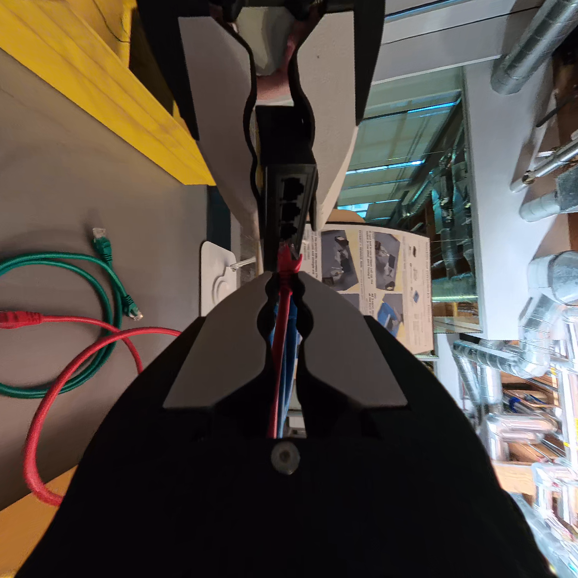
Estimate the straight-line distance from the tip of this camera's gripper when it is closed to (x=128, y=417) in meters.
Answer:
0.101

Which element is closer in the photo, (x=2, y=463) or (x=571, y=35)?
(x=2, y=463)

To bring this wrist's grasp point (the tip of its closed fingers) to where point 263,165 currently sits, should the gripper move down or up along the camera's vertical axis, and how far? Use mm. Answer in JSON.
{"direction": "up", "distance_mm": 47}

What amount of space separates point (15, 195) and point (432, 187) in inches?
213.56

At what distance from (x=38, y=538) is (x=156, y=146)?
0.407 meters

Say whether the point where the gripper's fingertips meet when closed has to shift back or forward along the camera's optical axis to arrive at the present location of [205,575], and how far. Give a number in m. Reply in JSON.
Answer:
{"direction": "back", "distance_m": 0.108}

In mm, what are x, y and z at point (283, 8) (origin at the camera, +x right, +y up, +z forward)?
(-2, 127, 110)

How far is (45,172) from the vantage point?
0.242m

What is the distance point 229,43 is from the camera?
0.098 m

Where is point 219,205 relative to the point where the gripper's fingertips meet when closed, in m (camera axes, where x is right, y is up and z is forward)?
(-0.168, 0.197, 0.443)

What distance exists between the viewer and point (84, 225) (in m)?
0.277

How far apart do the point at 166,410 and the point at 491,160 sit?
349.1 cm

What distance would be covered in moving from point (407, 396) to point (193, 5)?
0.509ft

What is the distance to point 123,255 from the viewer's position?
32.7cm

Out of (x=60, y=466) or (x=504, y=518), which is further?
(x=60, y=466)

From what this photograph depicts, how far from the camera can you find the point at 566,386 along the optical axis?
2083 mm

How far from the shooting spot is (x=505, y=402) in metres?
3.069

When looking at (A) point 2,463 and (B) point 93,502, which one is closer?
(B) point 93,502

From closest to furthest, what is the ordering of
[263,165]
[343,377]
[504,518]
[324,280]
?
[504,518] → [343,377] → [263,165] → [324,280]

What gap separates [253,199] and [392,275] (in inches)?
18.72

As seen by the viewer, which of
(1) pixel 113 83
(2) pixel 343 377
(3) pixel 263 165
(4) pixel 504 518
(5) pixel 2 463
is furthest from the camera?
(1) pixel 113 83

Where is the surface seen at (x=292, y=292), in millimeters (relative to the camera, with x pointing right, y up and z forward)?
(2, -2, 134)

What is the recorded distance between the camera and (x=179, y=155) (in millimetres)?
354

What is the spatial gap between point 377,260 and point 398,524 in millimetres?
518

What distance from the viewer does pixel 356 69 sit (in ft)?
0.356

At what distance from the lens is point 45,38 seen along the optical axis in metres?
0.199

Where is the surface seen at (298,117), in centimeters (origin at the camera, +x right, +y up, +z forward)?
(0.5, 8.7, 12.3)
